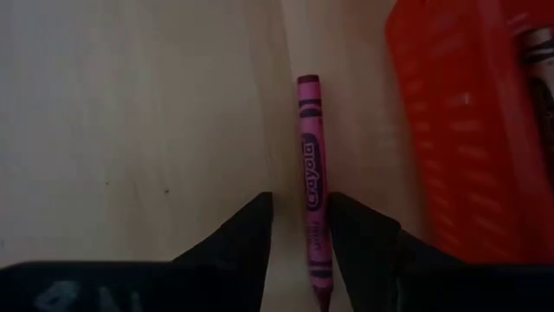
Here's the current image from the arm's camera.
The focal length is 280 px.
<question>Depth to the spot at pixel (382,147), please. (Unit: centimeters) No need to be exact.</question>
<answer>roughly 11cm</answer>
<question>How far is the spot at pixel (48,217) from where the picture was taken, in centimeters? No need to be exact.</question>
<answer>roughly 10cm</answer>
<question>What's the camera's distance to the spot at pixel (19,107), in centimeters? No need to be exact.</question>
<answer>roughly 10cm</answer>
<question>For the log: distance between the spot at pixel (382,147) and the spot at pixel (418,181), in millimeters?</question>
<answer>roughly 20mm</answer>
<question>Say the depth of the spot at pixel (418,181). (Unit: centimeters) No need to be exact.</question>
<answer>roughly 11cm</answer>
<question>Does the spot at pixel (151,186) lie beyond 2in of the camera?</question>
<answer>yep</answer>
